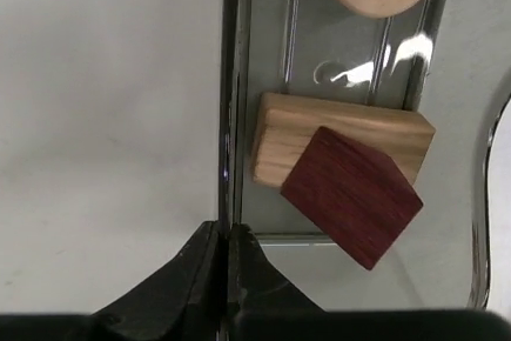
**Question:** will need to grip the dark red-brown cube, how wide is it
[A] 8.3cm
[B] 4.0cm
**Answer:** [B]

